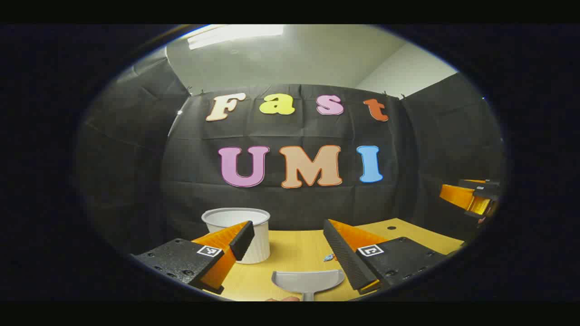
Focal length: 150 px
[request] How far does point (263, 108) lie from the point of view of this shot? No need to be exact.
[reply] 0.76 metres
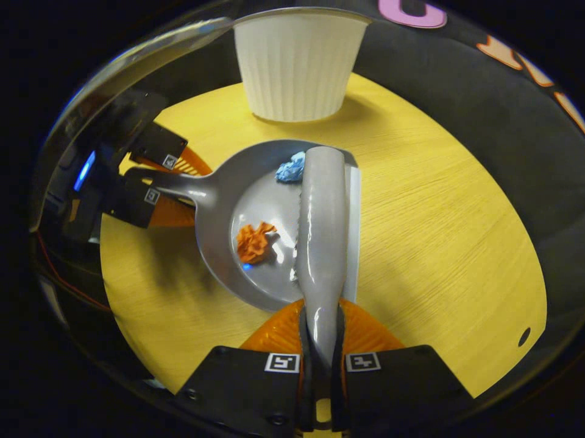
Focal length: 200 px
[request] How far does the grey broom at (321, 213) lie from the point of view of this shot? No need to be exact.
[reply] 0.13 metres
